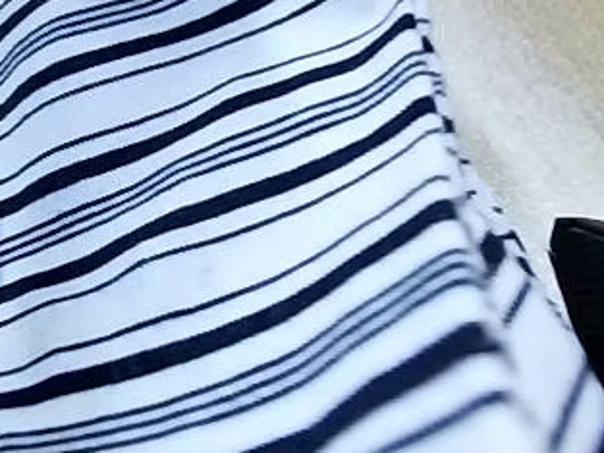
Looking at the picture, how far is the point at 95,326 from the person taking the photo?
9.2 centimetres

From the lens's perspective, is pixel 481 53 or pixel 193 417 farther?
pixel 481 53

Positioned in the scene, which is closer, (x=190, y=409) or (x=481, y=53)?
(x=190, y=409)

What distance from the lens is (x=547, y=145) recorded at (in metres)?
0.11

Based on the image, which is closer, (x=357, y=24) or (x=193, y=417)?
(x=193, y=417)

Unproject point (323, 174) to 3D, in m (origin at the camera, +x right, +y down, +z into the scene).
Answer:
(0.003, -0.009, 0.098)

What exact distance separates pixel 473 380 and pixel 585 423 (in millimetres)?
16

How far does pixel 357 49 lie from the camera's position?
0.379 feet

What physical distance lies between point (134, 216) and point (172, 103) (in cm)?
2.7

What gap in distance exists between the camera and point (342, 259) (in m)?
0.09

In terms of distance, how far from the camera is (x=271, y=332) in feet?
0.28

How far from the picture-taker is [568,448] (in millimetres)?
71

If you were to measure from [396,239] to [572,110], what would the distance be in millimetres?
49

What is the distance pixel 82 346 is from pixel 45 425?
0.47 inches

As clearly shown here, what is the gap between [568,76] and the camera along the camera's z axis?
0.12 metres

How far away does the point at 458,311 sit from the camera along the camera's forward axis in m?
0.09

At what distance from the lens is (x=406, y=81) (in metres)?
0.11

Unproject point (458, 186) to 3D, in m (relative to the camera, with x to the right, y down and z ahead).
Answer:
(0.026, -0.007, 0.097)

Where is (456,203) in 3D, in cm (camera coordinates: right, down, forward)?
(2.5, -0.4, 9.5)

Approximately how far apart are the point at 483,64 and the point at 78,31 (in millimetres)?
94

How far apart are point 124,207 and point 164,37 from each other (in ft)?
0.15
